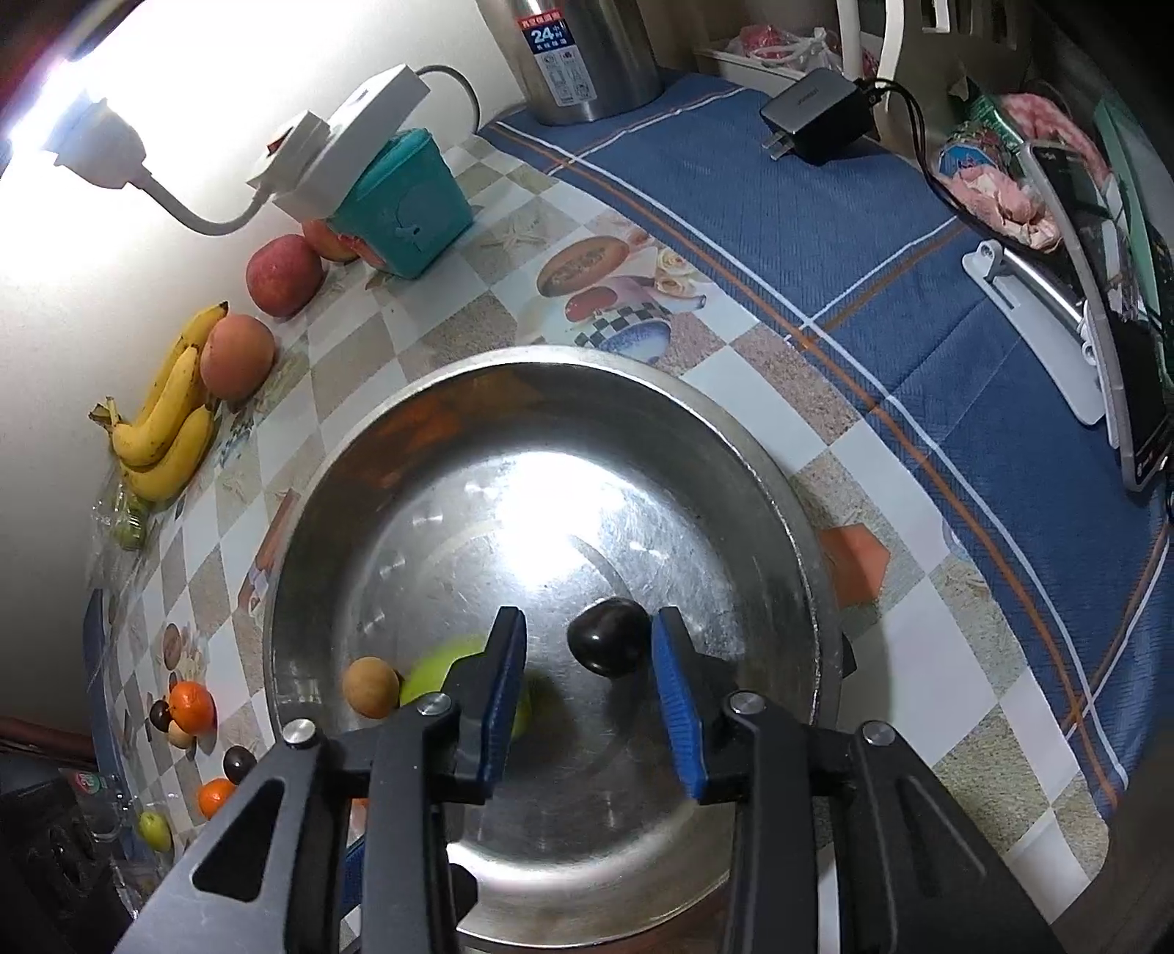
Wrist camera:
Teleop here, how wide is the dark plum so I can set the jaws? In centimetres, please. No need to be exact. 3 cm
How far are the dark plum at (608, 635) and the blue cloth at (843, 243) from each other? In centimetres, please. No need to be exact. 22 cm
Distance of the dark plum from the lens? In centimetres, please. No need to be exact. 14 cm
